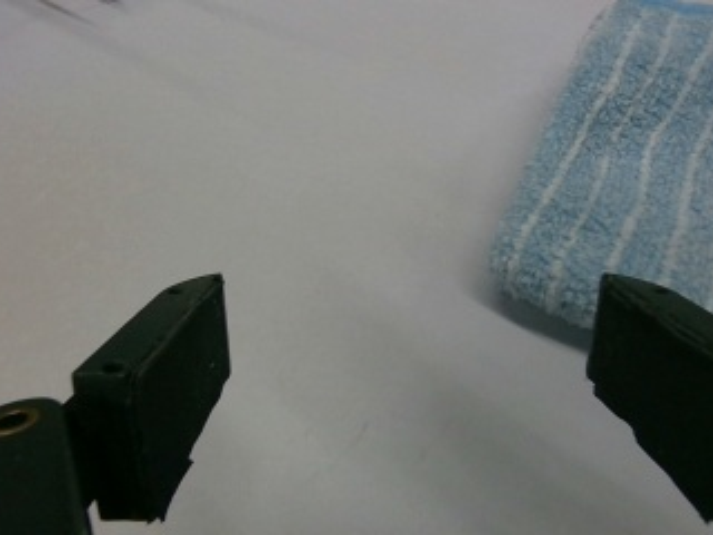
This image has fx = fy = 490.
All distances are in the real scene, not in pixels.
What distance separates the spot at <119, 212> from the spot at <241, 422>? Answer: Roughly 11.1 centimeters.
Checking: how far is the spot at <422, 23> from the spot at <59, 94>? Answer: Roughly 20.1 centimeters.
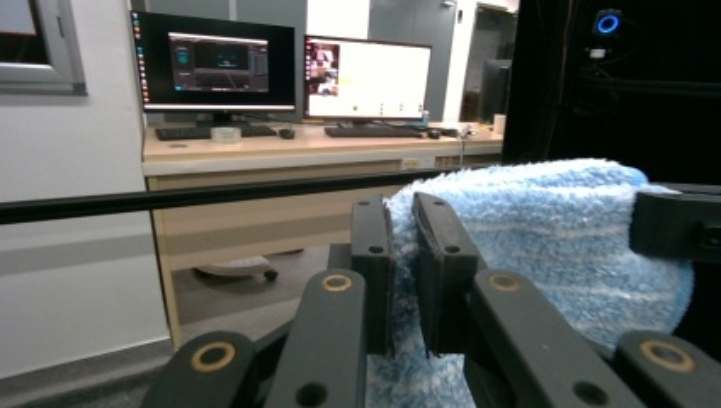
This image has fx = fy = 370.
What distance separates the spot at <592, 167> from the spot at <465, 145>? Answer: Roughly 158.6 centimeters.
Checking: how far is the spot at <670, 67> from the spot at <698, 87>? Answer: Roughly 13.0 centimeters.
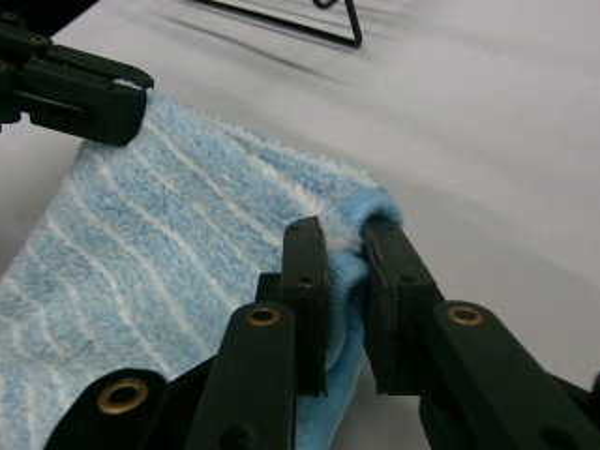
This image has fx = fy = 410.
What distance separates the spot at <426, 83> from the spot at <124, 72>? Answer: Roughly 13.7 centimeters.
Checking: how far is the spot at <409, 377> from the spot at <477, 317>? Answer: Roughly 1.8 centimeters.
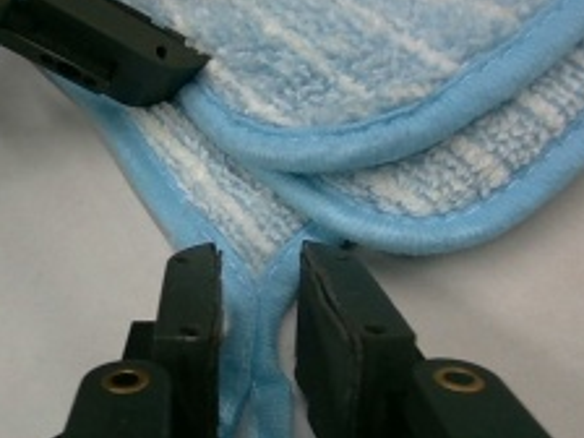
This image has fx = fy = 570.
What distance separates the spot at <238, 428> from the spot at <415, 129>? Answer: Roughly 7.0 centimeters.
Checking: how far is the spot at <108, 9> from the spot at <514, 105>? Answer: Roughly 9.3 centimeters.
